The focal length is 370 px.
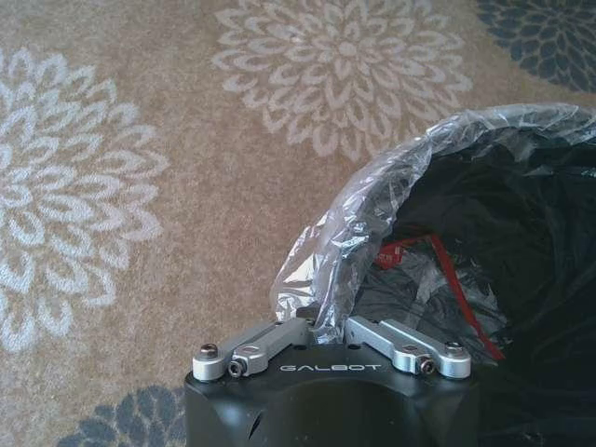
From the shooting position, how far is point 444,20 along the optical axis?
69.0 centimetres

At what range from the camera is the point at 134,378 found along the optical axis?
1.381 ft

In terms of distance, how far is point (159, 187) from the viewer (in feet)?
1.65

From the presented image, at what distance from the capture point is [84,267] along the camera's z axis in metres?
0.45

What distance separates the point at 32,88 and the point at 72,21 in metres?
0.14

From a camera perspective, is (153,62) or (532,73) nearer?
(153,62)

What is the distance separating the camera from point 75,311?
1.428 feet

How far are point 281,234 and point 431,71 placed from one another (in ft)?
1.34

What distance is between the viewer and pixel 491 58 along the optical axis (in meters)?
0.67

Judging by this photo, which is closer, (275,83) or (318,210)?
(318,210)

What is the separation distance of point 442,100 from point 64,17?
2.055 feet

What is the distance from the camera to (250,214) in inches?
20.00

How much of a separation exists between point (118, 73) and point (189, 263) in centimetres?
32.1

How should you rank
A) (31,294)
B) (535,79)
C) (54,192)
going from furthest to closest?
(535,79)
(54,192)
(31,294)

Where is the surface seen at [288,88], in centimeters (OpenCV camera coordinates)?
(-1.8, -22.4, 58.7)

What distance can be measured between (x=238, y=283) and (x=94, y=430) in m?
0.22

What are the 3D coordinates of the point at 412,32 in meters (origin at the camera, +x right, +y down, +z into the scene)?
(0.207, -0.361, 0.668)

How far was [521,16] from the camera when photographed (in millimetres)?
723

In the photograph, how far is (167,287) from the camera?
460 millimetres

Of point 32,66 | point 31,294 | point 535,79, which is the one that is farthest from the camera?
point 535,79

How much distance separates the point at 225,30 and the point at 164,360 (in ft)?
1.71

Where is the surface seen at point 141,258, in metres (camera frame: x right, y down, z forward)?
(-0.202, 0.038, 0.467)

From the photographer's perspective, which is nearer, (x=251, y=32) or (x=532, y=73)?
(x=251, y=32)
